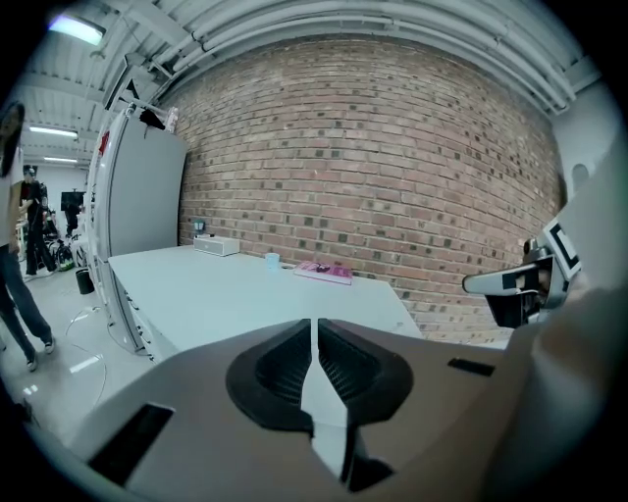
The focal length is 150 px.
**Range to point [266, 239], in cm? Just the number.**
79.1

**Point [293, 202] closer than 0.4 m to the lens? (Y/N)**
N

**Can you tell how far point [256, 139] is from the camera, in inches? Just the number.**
28.6

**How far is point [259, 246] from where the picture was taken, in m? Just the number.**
0.806

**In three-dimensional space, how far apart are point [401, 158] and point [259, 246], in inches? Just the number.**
34.4

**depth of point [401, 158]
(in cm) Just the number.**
59.1

